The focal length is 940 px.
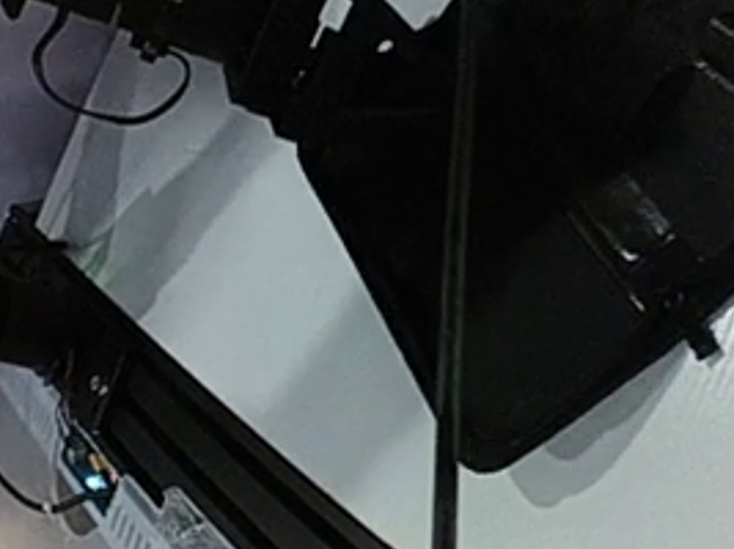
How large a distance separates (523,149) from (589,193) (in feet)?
0.144

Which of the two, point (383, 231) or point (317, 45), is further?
point (383, 231)

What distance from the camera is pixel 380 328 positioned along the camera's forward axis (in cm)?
45.6

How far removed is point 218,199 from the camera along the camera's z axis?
1.930ft

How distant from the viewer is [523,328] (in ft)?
1.256

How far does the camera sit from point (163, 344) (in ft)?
1.937

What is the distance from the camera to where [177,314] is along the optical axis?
0.587 metres

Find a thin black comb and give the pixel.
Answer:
(454, 317)

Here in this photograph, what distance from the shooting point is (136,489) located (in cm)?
56.8

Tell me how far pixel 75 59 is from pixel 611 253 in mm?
601

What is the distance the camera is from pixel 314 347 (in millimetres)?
488

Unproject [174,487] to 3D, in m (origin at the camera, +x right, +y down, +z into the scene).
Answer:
(-0.115, 0.126, 0.543)

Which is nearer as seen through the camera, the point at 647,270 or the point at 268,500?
the point at 647,270

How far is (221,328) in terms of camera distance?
1.811 feet

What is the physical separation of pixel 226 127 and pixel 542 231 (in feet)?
0.934

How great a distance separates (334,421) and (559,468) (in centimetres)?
13.5

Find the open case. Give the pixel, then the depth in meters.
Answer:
(661, 124), 0.353 meters

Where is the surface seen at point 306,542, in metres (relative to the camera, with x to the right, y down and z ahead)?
(-0.031, 0.132, 0.454)

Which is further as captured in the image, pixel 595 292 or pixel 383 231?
pixel 383 231
